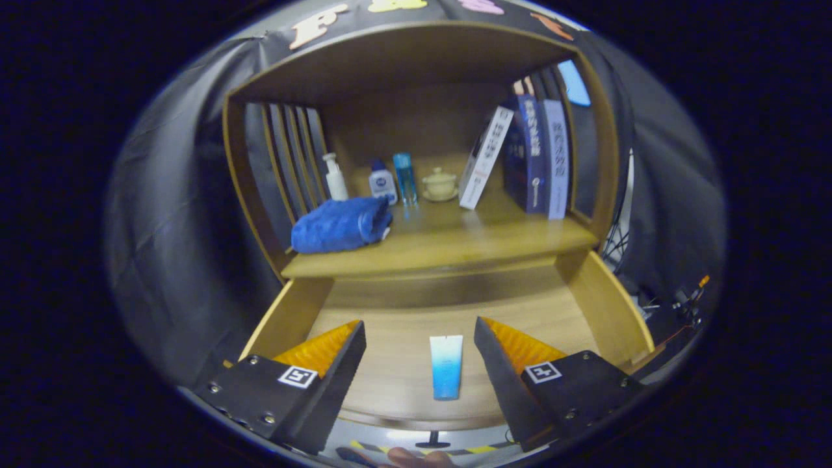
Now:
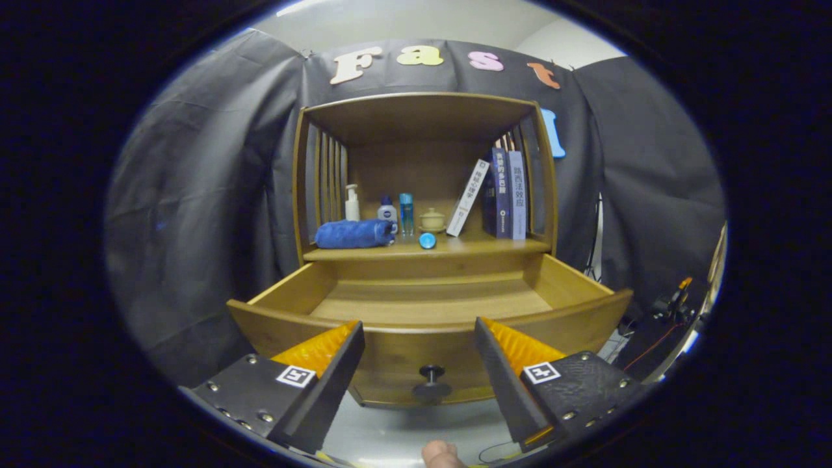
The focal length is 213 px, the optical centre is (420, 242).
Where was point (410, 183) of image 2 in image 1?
[407, 139]
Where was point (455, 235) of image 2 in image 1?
[471, 208]
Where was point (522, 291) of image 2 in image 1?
[554, 288]
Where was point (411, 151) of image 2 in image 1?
[401, 98]
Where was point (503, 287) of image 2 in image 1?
[531, 281]
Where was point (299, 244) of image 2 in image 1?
[270, 260]
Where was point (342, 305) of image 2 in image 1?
[341, 315]
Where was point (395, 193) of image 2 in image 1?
[389, 153]
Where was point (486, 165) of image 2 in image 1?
[509, 115]
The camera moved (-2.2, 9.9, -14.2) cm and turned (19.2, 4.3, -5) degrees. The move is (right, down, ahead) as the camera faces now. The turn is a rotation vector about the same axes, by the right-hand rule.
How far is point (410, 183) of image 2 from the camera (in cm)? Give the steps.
Same point in image 1: (407, 139)
Lens distortion: too large to triangulate
Depth ≈ 71.4 cm
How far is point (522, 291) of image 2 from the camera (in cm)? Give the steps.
Same point in image 1: (554, 288)
Lens distortion: too large to triangulate
Depth ≈ 43.7 cm
